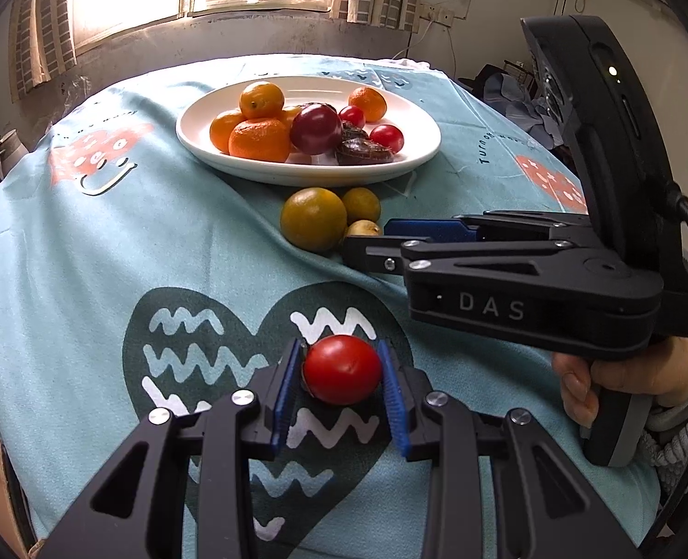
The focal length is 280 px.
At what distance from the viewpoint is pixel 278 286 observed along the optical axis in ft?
0.500

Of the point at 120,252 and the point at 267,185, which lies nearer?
the point at 120,252

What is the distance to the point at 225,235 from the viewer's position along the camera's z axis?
16.8 cm

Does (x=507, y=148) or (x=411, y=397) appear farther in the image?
(x=507, y=148)

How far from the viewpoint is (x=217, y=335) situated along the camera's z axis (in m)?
0.128

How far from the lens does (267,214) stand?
6.99 inches

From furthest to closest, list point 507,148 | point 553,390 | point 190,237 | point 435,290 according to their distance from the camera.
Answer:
point 507,148 > point 190,237 > point 553,390 > point 435,290

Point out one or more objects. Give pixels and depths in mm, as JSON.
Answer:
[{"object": "red tomato", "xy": [341, 370], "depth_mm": 104}]

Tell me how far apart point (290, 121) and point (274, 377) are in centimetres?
18.9

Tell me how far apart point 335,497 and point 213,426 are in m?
0.063

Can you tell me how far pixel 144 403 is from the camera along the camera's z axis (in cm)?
9.9

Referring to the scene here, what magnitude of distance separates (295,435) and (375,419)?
0.036 metres

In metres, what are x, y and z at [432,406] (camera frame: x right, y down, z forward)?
(0.026, 0.037, 0.074)

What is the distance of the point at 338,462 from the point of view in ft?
0.326

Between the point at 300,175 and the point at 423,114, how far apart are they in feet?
0.627

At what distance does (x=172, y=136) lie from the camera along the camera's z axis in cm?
22.0

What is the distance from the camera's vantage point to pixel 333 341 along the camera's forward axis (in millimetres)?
112

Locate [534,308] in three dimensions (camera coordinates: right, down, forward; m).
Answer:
(0.049, 0.008, 0.061)
